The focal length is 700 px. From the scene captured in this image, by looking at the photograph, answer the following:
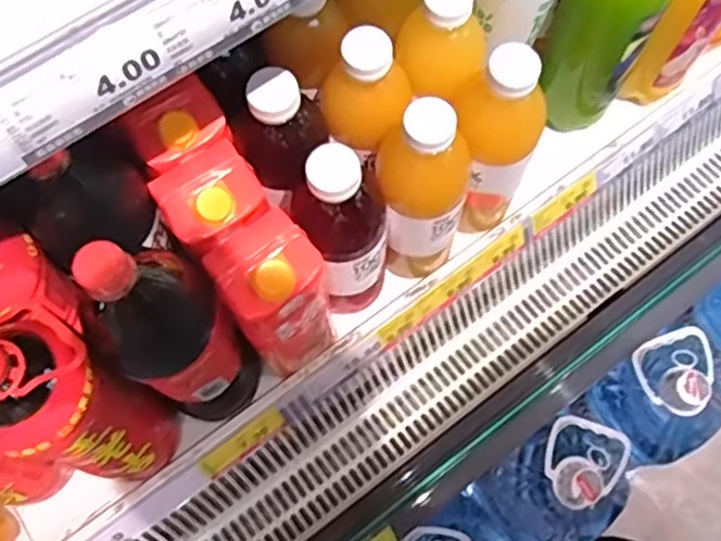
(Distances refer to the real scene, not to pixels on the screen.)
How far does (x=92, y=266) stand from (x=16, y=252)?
121mm

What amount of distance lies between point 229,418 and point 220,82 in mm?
310

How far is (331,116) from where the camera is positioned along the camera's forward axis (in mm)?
600

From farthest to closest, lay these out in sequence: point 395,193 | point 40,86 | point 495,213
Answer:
point 495,213 → point 395,193 → point 40,86

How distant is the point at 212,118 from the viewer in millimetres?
548

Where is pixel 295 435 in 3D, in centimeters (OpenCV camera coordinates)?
(-8.1, 20.6, 88.1)

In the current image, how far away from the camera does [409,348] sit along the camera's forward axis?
0.94 m

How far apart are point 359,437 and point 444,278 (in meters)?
0.30

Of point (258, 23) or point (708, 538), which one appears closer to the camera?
point (258, 23)

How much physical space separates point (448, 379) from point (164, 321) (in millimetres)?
549

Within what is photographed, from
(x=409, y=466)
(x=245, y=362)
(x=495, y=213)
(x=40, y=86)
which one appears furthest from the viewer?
(x=409, y=466)

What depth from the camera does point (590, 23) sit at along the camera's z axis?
70.2 cm

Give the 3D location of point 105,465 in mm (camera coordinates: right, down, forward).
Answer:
(-202, 155, 558)

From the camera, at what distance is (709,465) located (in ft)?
3.40

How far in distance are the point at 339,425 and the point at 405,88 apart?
1.572ft

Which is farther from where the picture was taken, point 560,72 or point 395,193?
point 560,72

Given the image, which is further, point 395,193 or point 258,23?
point 395,193

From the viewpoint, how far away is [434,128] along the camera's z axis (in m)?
0.52

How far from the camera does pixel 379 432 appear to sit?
918 millimetres

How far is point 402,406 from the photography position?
93.2 cm

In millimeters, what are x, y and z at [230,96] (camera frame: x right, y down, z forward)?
(-111, -149, 602)

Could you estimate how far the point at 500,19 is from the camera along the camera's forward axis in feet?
2.04

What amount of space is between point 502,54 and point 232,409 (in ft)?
1.29
